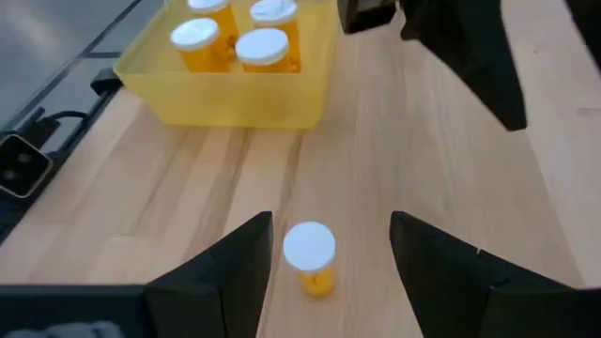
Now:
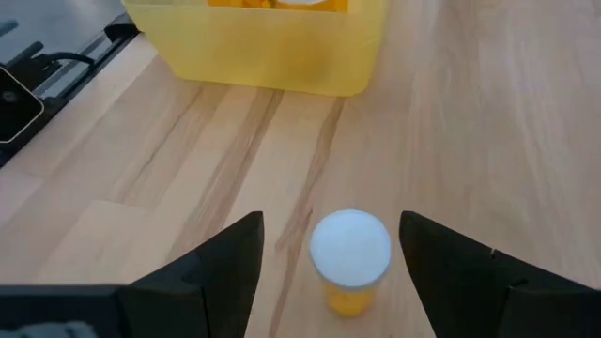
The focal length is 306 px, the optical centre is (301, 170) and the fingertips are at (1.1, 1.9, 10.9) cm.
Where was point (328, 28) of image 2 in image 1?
[286, 84]
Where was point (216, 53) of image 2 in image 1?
[197, 105]
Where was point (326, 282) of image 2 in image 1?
[298, 270]
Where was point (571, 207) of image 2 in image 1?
[472, 200]
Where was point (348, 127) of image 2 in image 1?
[309, 153]
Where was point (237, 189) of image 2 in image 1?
[227, 212]
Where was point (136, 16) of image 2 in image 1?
[128, 82]
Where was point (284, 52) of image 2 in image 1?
[253, 101]
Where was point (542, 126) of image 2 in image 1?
[452, 139]
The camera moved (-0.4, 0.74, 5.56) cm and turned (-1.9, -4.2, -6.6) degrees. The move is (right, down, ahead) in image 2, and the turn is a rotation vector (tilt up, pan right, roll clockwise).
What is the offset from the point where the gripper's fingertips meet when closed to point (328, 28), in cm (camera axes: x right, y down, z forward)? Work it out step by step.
Match in image 1: (286, 84)
Lens distortion: small
With the camera's turn undone = (286, 84) rotated by (1.9, 4.2, 6.6) degrees = (319, 73)
Shift in y = 73 - 28 = 45 px
Pixels from centre = 73 - 170 = -97 px
Depth = (focal length × move down - pixels from centre × move ahead) / shift = (306 × 0.74 - (-97) × 5.56) / 45 = (226.44 - (-539.32)) / 45 = 765.76 / 45 = 17.0 cm
Right of the camera = (x - centre x) × depth / focal length = (328 - 301) × 17.0 / 306 = 1.5 cm
Down from the camera = (y - centre y) × depth / focal length = (28 - 170) × 17.0 / 306 = -7.9 cm
Offset = (right, down, depth) - fingertips = (1.5, -7.9, 17.0) - (1.1, 1.9, 10.9) = (0.4, -9.8, 6.1) cm
Would the fingertips close on that exact spot? no
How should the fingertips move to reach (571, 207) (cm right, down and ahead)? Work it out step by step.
Match in image 1: (472, 200)
Lens distortion: small
With the camera's turn undone = (472, 200) rotated by (1.9, 4.2, 6.6) degrees = (498, 212)
Shift in x = 498 - 571 = -73 px
Pixels from centre = 498 - 301 = 197 px
Depth = (focal length × move right - pixels from centre × move ahead) / shift = (306 × (-0.4) - 197 × 5.56) / (-73) = (-122.4 - 1095.32) / (-73) = -1217.72 / (-73) = 16.7 cm
Right of the camera ≈ 14.9 cm
Down from the camera ≈ 2.1 cm
Offset = (right, down, depth) - fingertips = (14.9, 2.1, 16.7) - (1.1, 1.9, 10.9) = (13.8, 0.2, 5.8) cm
Would the fingertips close on that exact spot? no
